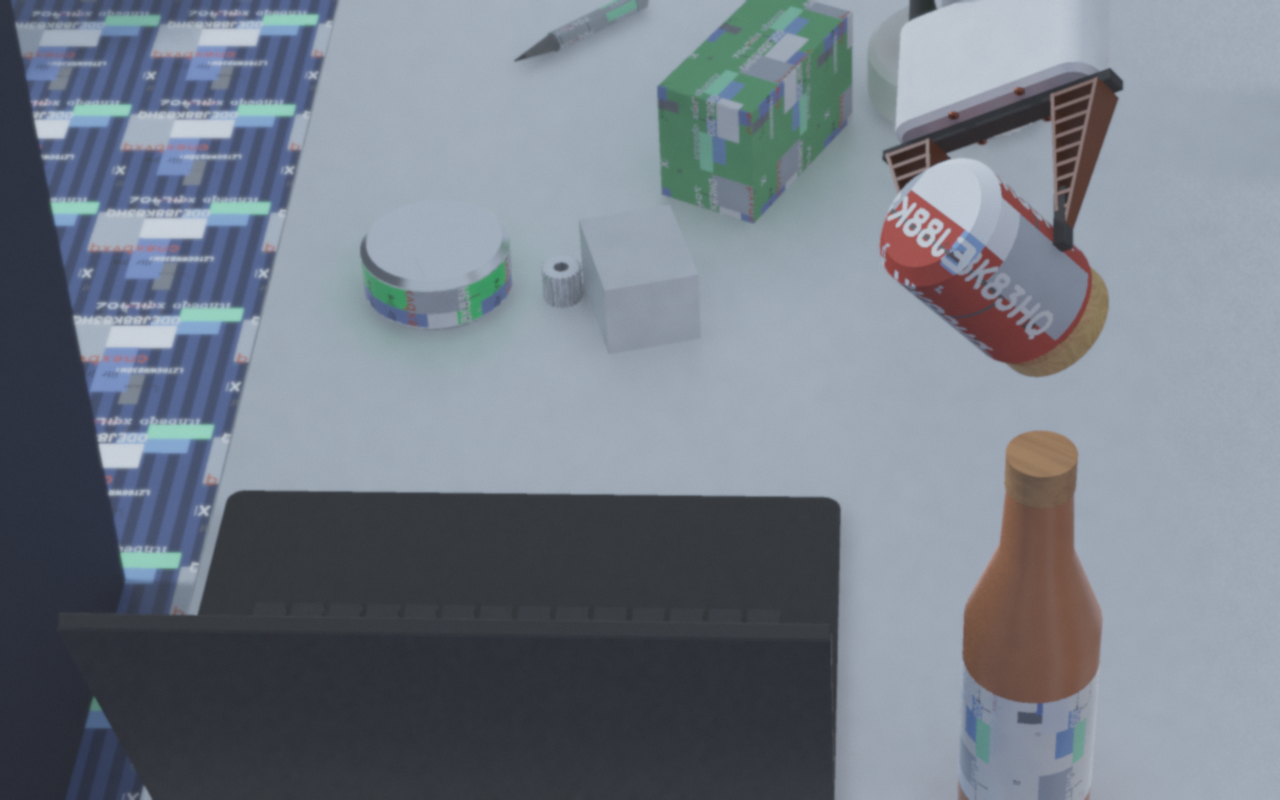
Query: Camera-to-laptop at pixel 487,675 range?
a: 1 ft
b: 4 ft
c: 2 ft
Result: b
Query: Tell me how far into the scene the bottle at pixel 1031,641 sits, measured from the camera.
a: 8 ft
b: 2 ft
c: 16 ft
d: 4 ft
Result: d
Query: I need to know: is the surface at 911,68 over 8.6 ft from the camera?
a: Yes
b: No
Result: b
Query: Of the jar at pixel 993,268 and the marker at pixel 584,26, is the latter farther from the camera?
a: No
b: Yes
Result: b
